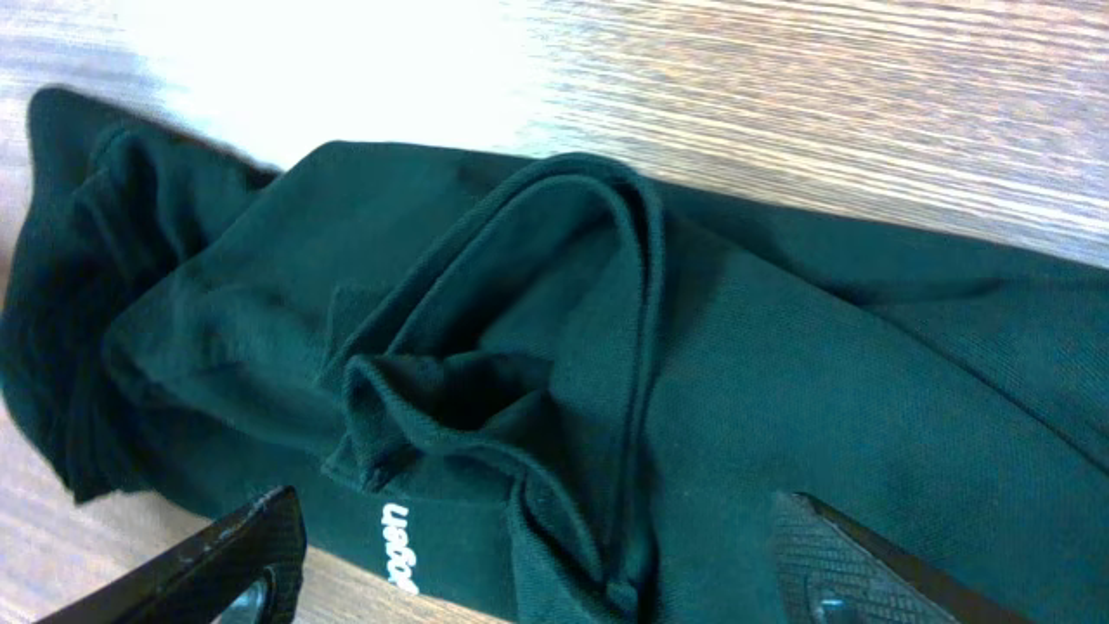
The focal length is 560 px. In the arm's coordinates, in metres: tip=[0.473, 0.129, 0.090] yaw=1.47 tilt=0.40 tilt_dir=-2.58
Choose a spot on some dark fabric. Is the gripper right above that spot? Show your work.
Dark fabric: at (560, 352)
Where the gripper would land: (608, 409)
Error right in the picture ≈ -0.015 m
Error up in the picture ≈ 0.016 m
Picture right, in the arm's axes = (cos(yaw), sin(yaw)) = (cos(1.47), sin(1.47)) = (0.101, 0.995)
Picture up, in the arm's axes = (-sin(yaw), cos(yaw)) = (-0.995, 0.101)
Move = error right · picture right + error up · picture up = -0.015 · (0.101, 0.995) + 0.016 · (-0.995, 0.101) = (-0.017, -0.013) m
New position = tip + move = (0.473, 0.129) + (-0.017, -0.013) = (0.456, 0.116) m
Length of the move = √((-0.017)² + (-0.013)²) = 0.021 m
Lined up (within 0.02 m)? 0.021 ≥ 0.02, so no
